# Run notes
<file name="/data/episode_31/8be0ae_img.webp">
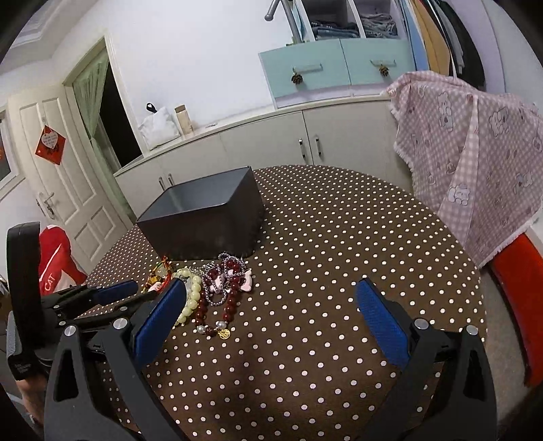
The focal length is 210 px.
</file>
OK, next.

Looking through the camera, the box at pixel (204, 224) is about 20.5 cm away.
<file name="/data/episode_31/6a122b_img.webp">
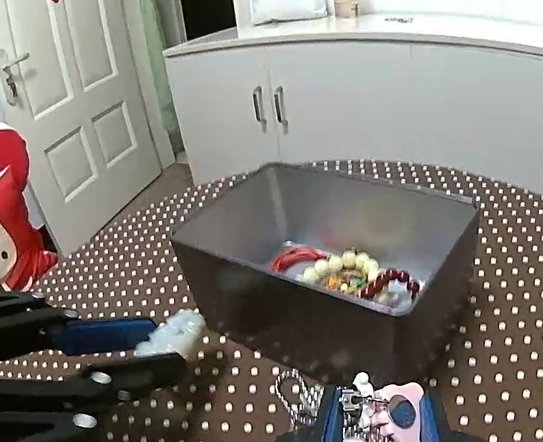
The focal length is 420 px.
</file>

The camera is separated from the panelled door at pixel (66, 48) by 167.0 cm.
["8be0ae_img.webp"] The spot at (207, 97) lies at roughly 112.9 cm from the camera.
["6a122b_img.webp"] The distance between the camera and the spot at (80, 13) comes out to 169.1 cm.
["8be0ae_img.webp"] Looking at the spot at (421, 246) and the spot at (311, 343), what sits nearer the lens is the spot at (311, 343).
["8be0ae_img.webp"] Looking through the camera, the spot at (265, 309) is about 16.7 cm away.
